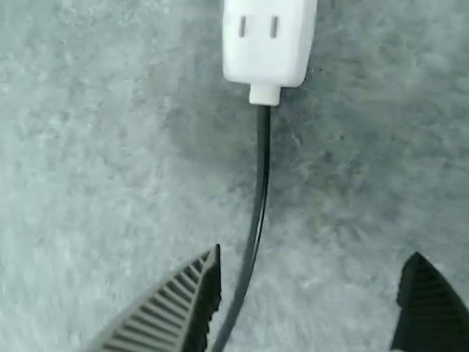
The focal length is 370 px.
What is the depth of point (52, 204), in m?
0.231
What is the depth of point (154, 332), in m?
0.087
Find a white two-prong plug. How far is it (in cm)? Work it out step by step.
Location: (269, 34)
Opposite edges: (223, 52), (309, 52)
Apparent size = 309 - 223 = 86 px
Physical size ~ 3.2 cm
Distance from the camera = focal length * physical size / apparent size = 370 * 3.2 / 86 = 13.8 cm
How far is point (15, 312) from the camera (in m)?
0.275
